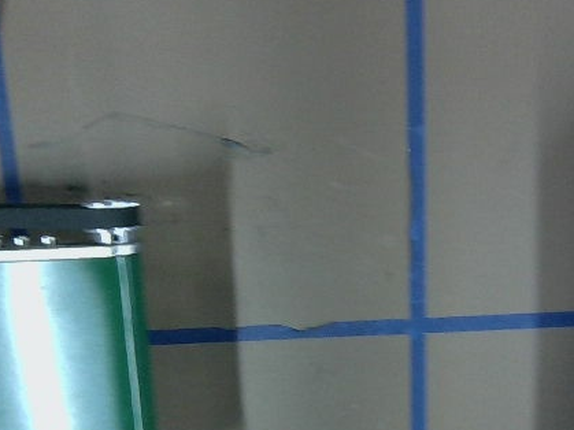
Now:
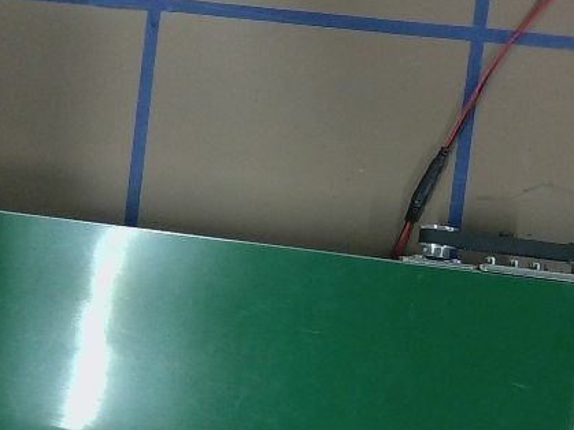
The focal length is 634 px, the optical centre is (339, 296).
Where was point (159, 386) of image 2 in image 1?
out of view
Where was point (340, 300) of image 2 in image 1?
out of view
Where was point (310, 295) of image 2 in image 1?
out of view
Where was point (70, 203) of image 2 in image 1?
out of view
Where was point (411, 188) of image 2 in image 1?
out of view
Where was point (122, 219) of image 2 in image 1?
out of view
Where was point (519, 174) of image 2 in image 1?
[74, 108]
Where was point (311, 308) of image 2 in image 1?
out of view
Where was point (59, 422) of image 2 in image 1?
out of view
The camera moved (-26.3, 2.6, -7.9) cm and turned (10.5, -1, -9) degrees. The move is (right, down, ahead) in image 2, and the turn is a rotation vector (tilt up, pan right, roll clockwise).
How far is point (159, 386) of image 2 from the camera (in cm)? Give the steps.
Match in image 1: out of view, so can't triangulate
Depth ~ 41.6 cm
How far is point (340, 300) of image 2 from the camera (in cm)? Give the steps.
Match in image 1: out of view, so can't triangulate
Depth ~ 40.7 cm
